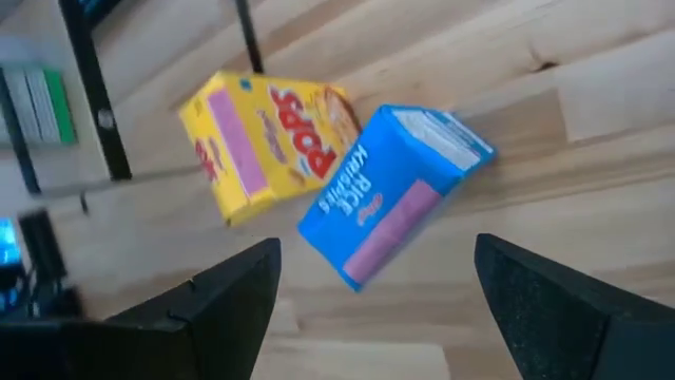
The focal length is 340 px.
* **object width the yellow box near 272,127 (centimeters):** 7.1
